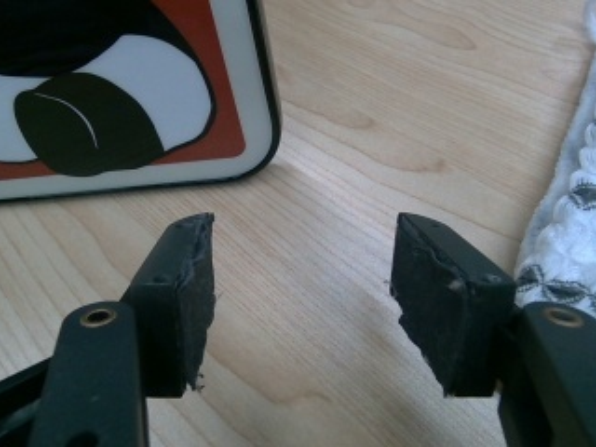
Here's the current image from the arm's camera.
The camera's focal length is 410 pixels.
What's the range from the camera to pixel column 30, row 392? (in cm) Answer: about 6.2 cm
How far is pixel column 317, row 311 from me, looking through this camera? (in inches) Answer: about 5.7 in
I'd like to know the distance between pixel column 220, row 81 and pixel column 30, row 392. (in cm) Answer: about 9.6 cm
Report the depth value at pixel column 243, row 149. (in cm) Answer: about 14.4 cm
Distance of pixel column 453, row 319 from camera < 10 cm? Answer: yes
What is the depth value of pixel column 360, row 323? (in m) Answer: about 0.141 m
